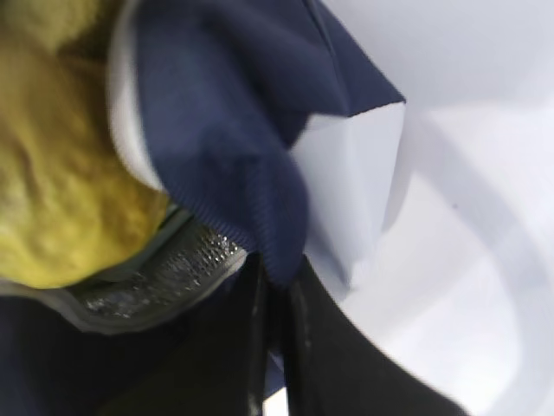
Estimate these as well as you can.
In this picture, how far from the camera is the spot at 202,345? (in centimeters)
7.5 centimeters
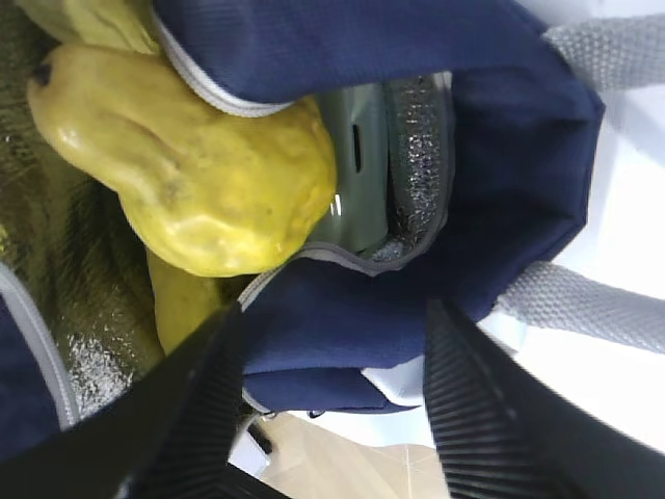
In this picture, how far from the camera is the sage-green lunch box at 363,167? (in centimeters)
19.5 centimeters
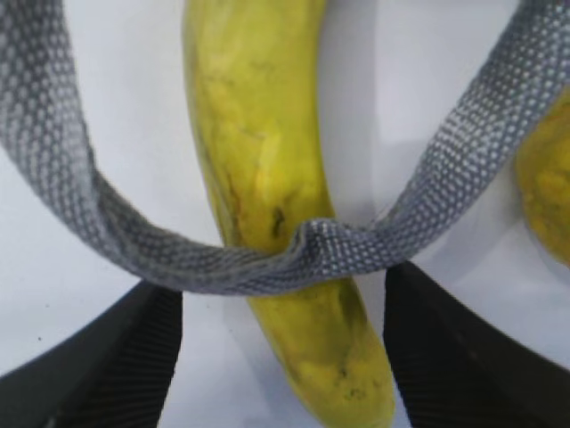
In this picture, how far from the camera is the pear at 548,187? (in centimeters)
12.2 centimeters
